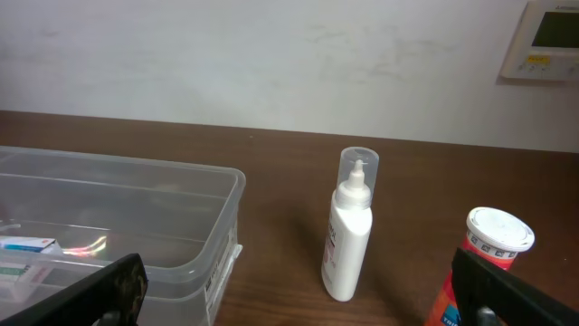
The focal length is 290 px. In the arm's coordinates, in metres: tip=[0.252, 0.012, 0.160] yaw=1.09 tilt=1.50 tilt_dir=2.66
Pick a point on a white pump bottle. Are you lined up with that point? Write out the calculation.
White pump bottle: at (348, 230)
Going straight down, the gripper lands: below the image
Offset right in the image ≈ 0.053 m
Offset up in the image ≈ 0.113 m
Image right, in the arm's axes = (cos(yaw), sin(yaw)) = (cos(1.09), sin(1.09)) = (0.462, 0.887)
Image up, in the arm's axes = (-sin(yaw), cos(yaw)) = (-0.887, 0.462)
Move = offset right × image right + offset up × image up = 0.053 × (0.462, 0.887) + 0.113 × (-0.887, 0.462) = (-0.076, 0.099) m
New position = tip + move = (0.252, 0.012) + (-0.076, 0.099) = (0.176, 0.111) m
Length of the move = √((-0.076)² + 0.099²) = 0.125 m
Lined up (within 0.02 m)? 0.125 ≥ 0.02, so no
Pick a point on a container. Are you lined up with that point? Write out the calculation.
Container: at (213, 196)
Going straight down, the gripper lands: below the image
Offset right in the image ≈ -0.071 m
Offset up in the image ≈ 0.178 m
Image right, in the arm's axes = (cos(yaw), sin(yaw)) = (cos(1.09), sin(1.09)) = (0.462, 0.887)
Image up, in the arm's axes = (-sin(yaw), cos(yaw)) = (-0.887, 0.462)
Move = offset right × image right + offset up × image up = -0.071 × (0.462, 0.887) + 0.178 × (-0.887, 0.462) = (-0.191, 0.019) m
New position = tip + move = (0.252, 0.012) + (-0.191, 0.019) = (0.061, 0.031) m
Length of the move = √((-0.191)² + 0.019²) = 0.192 m
Lined up (within 0.02 m)? 0.192 ≥ 0.02, so no
